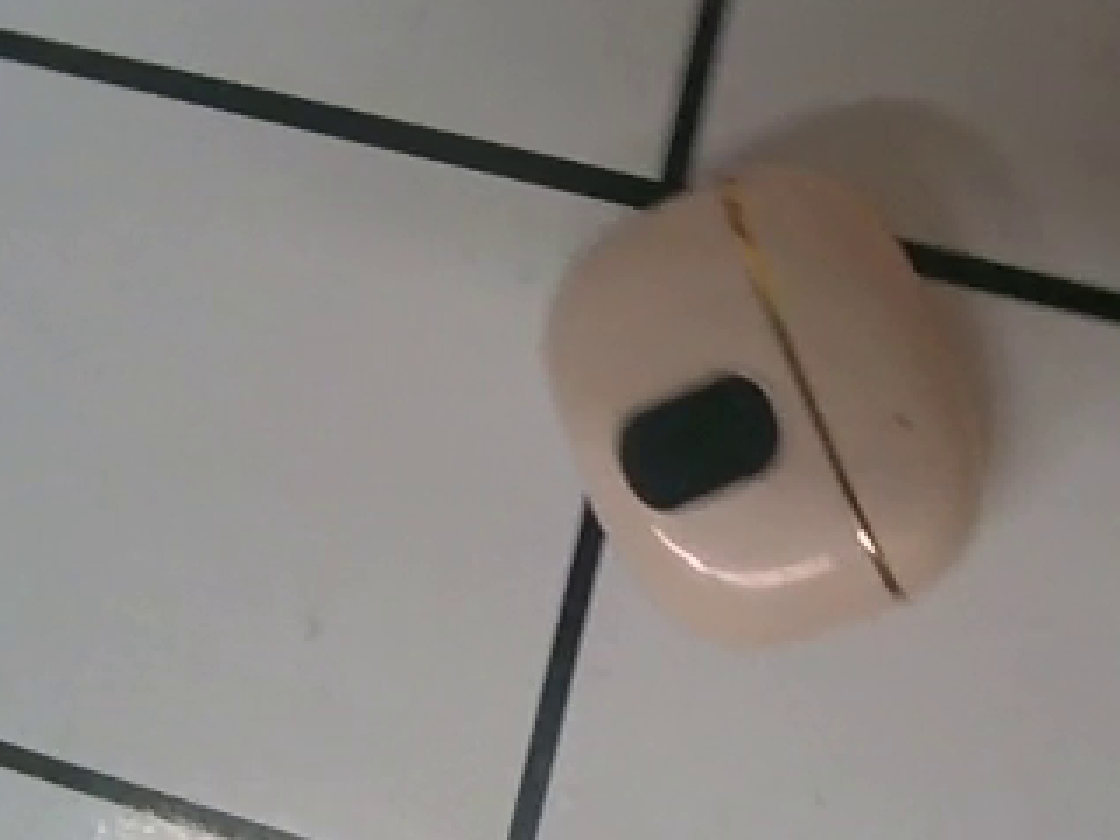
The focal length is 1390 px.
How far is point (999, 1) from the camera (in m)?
0.164
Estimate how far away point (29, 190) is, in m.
0.190
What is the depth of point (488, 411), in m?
0.183
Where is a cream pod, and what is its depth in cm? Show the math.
Location: (764, 386)
Opposite edges: (696, 195), (847, 621)
Size in pixels = √((847 − 696)² + (621 − 195)²) = 452 px
True size ≈ 5.2 cm
Depth = focal length × true size / size in pixels = 1390 × 5.2 / 452 = 16.0 cm
